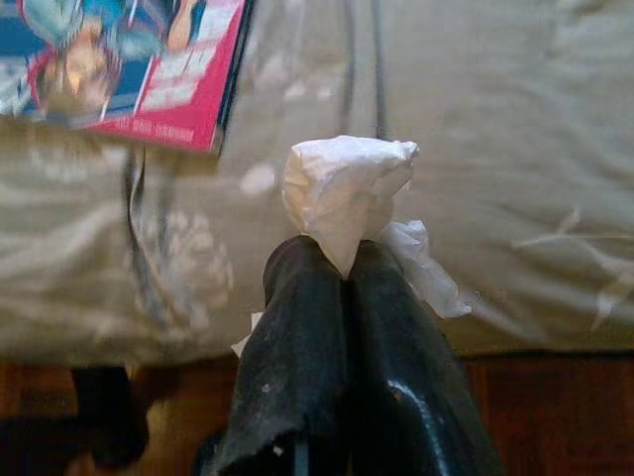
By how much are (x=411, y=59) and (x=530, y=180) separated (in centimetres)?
11.6

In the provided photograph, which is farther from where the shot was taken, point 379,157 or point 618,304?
point 618,304

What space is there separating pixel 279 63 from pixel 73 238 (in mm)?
172

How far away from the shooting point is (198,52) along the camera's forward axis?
0.26 m

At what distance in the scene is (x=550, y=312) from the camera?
0.28m

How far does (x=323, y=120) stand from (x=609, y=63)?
0.708 ft

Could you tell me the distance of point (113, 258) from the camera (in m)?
0.25

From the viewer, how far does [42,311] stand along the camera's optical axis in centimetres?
25.6

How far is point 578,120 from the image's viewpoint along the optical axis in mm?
277

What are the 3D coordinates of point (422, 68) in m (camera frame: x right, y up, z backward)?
(0.074, 0.115, -0.274)

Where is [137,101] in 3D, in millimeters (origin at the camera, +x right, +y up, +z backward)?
(-112, 83, -248)

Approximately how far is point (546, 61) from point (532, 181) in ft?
0.30

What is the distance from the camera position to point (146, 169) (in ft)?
0.82

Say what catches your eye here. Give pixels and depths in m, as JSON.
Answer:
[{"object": "crumpled tissue", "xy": [342, 188], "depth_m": 0.080}]

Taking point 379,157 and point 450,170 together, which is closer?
point 379,157

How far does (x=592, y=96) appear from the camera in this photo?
28.0 cm

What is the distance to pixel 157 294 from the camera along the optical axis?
0.26 m
